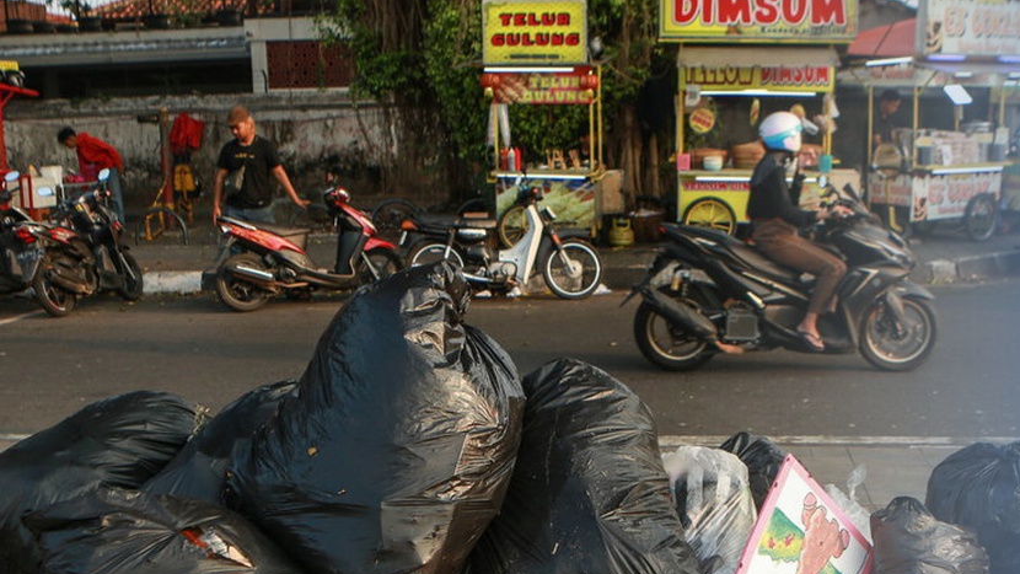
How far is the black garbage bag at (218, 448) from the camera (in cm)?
278.3
